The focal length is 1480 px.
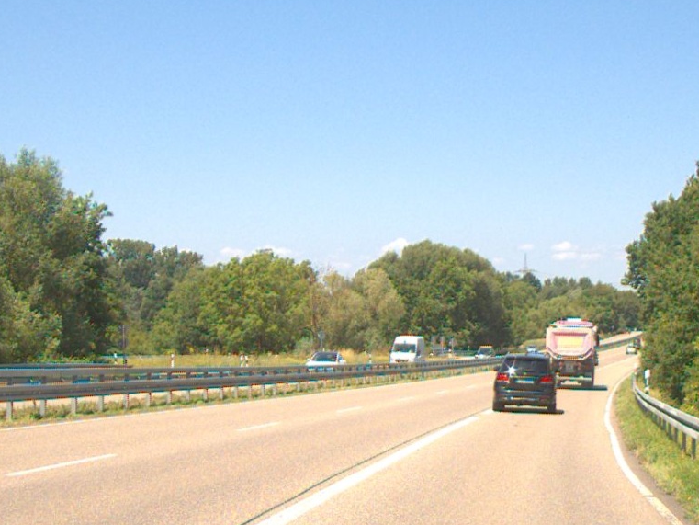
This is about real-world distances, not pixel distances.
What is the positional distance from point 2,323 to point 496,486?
5927 centimetres

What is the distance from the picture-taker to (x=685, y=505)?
1545 centimetres

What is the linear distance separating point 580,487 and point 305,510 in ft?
16.5

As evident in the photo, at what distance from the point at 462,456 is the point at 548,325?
2219 inches

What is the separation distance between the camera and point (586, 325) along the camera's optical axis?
7766 cm

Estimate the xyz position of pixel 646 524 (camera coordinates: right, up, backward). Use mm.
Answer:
(2802, -2352, -13850)

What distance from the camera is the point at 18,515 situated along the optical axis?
12855 mm

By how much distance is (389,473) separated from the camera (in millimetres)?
18769

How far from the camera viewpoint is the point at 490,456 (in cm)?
2292

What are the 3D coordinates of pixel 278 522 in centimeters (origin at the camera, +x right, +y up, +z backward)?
(-62, -216, -1286)

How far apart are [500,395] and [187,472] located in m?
26.8

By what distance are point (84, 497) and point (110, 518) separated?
1.88 metres

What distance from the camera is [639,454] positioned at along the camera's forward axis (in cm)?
2451

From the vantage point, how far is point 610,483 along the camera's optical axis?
61.1 feet

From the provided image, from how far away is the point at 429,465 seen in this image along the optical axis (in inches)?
814

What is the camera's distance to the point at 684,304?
55760 mm

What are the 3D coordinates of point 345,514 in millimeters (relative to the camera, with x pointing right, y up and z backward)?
(-36, -2256, -13869)
